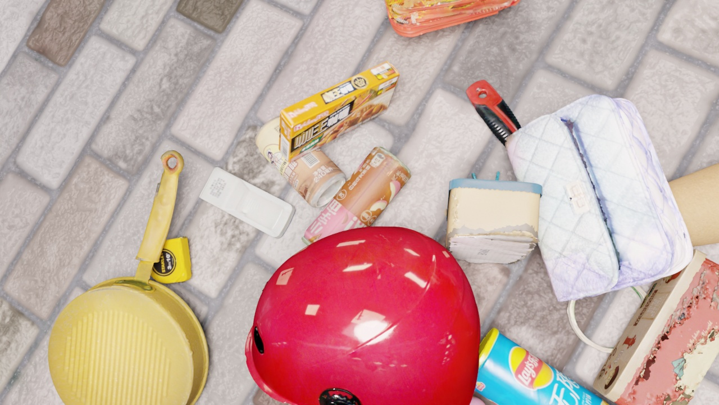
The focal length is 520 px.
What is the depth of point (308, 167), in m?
0.618
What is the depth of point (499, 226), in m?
0.501
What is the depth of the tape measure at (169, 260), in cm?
67.4
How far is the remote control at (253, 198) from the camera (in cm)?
67.1
